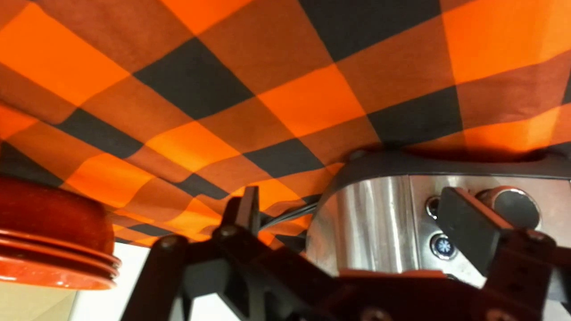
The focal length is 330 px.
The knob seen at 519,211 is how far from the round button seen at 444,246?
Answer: 36 mm
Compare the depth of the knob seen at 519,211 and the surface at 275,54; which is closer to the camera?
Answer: the surface at 275,54
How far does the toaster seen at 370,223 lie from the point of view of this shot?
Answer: 159 mm
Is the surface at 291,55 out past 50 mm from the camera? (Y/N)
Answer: Y
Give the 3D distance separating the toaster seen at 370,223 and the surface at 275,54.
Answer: 91 mm
